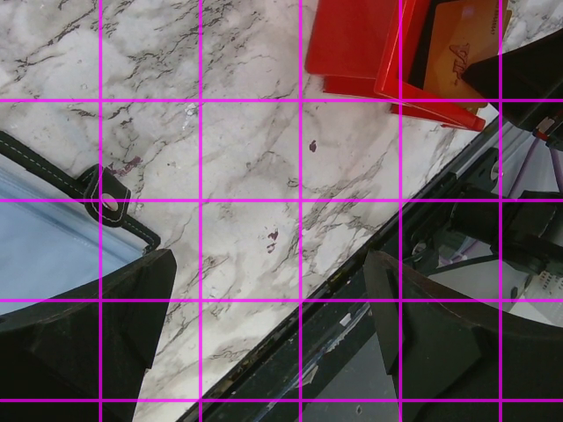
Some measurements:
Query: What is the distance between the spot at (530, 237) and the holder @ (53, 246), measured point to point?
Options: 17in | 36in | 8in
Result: 17in
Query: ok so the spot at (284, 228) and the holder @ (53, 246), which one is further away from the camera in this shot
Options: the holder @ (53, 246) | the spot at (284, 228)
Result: the spot at (284, 228)
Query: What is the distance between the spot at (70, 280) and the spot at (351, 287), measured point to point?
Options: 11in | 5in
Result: 11in
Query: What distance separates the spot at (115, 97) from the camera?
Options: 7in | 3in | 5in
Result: 7in
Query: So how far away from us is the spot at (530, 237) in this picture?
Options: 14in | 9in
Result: 14in
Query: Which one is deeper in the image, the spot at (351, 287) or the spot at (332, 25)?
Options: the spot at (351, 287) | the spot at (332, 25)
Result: the spot at (351, 287)
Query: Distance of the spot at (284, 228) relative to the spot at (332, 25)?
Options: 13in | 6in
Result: 6in
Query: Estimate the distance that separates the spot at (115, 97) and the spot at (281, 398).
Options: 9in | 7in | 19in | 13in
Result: 13in
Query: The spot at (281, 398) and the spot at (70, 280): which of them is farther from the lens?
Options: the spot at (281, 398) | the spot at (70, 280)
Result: the spot at (281, 398)
